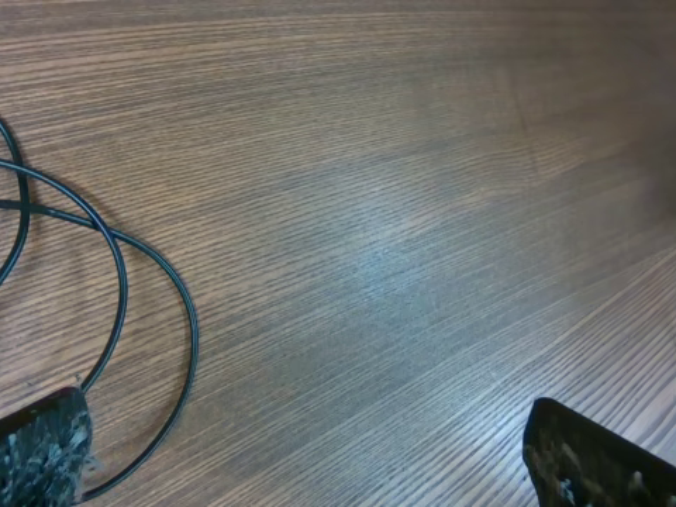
[request] Where along the depth axis is the spot at pixel (127,180), counting from the camera?
a) 21 cm
b) 11 cm
c) 8 cm
d) 15 cm
[reply] a) 21 cm
[request] Where along the depth axis is the spot at pixel (573,318), counting from the camera?
a) 18 cm
b) 38 cm
[reply] b) 38 cm
[request] Where along the depth axis is the spot at pixel (556,457), counting from the camera?
a) 20 cm
b) 13 cm
c) 9 cm
[reply] c) 9 cm
[request] Where along the depth axis is the spot at pixel (372,148), counting from the camera?
a) 29 cm
b) 21 cm
[reply] a) 29 cm
[request] Where along the depth axis is the spot at pixel (248,420), counting from the camera?
a) 14 cm
b) 8 cm
c) 5 cm
d) 23 cm
[reply] d) 23 cm
[request] Where along the depth axis is the spot at pixel (206,307), counting from the camera?
a) 22 cm
b) 13 cm
[reply] a) 22 cm
[request] Estimate the camera's range to the spot at pixel (624,78).
a) 15 cm
b) 27 cm
c) 87 cm
d) 48 cm
[reply] d) 48 cm
